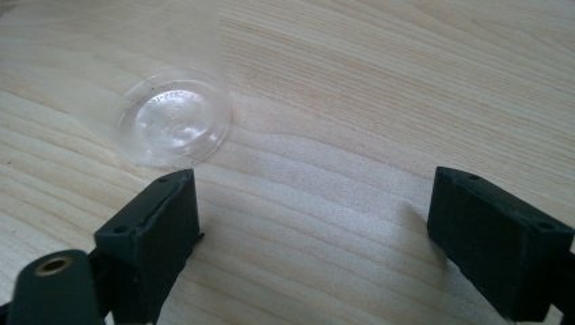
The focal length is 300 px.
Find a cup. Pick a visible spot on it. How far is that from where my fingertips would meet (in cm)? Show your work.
Where the fingertips would meet: at (310, 185), depth ≈ 11.2 cm
Cup: at (114, 58), depth ≈ 14.3 cm
Forward = object depth - fingertip depth = 14.3 - 11.2 = 3.1 cm
Right of the fingertips ≈ -9.3 cm
Down from the fingertips ≈ -5.9 cm
Total distance = √(forward² + right² + down²) = √(3.1² + (-9.3)² + (-5.9)²) = 11.4 cm
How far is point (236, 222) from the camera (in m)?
0.10
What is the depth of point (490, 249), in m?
0.07
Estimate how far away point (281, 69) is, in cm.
13.9
